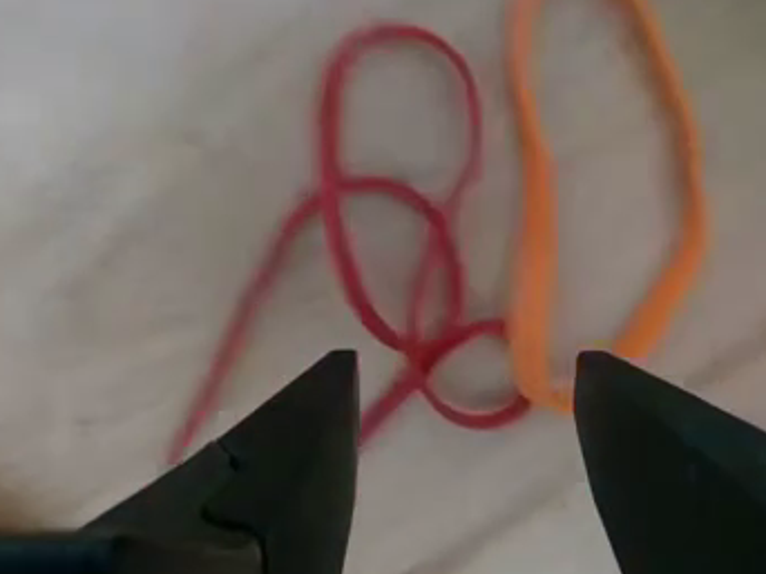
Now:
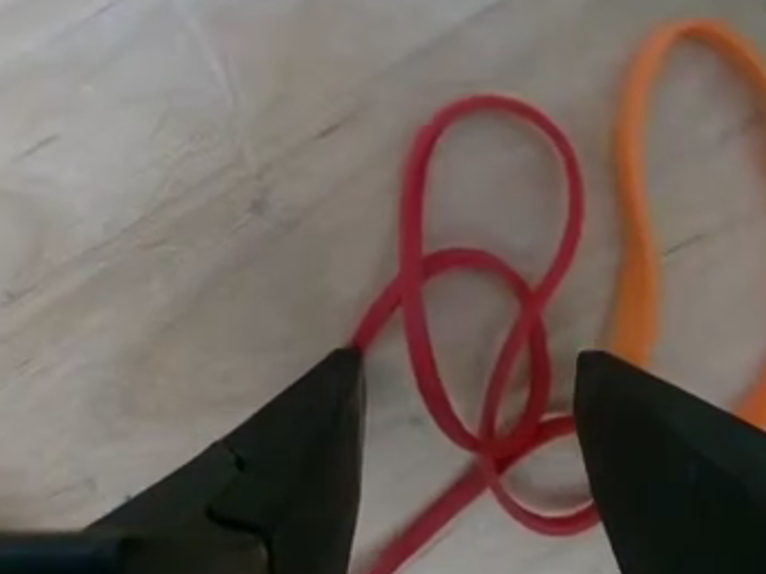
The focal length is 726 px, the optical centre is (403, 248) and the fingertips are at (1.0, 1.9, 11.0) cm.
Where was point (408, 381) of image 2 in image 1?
[336, 292]
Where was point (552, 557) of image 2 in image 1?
[479, 450]
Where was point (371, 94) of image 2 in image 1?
[284, 28]
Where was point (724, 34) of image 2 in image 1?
out of view
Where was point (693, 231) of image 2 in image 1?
[584, 142]
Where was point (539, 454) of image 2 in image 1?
[460, 356]
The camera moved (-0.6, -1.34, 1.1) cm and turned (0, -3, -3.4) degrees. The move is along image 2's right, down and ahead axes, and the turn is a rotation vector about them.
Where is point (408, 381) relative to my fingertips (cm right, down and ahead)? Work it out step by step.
Same point in image 1: (336, 292)
Lens distortion: small
With the camera's turn undone = (336, 292) rotated by (0, 3, 3.4) degrees = (372, 289)
Parallax in y = 289 - 381 = -92 px
Pixels from centre = 289 - 248 = 41 px
Depth = (focal length * move down - pixels from centre * move ahead) / parallax = (726 * (-1.34) - 41 * 1.1) / (-92) = (-972.84 - 45.1) / (-92) = -1017.94 / (-92) = 11.1 cm
Right of the camera = (x - centre x) * depth / focal length = (408 - 403) * 11.1 / 726 = 0.1 cm
Down from the camera = (y - centre y) * depth / focal length = (381 - 248) * 11.1 / 726 = 2.0 cm
From the fingertips = (right, down, depth) - fingertips = (0.1, 2.0, 11.1) - (1.0, 1.9, 11.0) = (-0.9, 0.1, 0.1) cm
Between the fingers? yes
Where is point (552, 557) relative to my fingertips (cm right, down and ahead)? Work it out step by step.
Same point in image 1: (479, 450)
Lens distortion: small
With the camera's turn undone = (479, 450) rotated by (0, 3, 3.4) degrees = (505, 457)
Parallax in y = 457 - 557 = -100 px
Pixels from centre = 457 - 248 = 209 px
Depth = (focal length * move down - pixels from centre * move ahead) / parallax = (726 * (-1.34) - 209 * 1.1) / (-100) = (-972.84 - 229.9) / (-100) = -1202.74 / (-100) = 12.0 cm
Right of the camera = (x - centre x) * depth / focal length = (552 - 403) * 12.0 / 726 = 2.5 cm
Down from the camera = (y - centre y) * depth / focal length = (557 - 248) * 12.0 / 726 = 5.1 cm
From the fingertips = (right, down, depth) - fingertips = (2.5, 5.1, 12.0) - (1.0, 1.9, 11.0) = (1.5, 3.2, 1.0) cm
Between the fingers? no
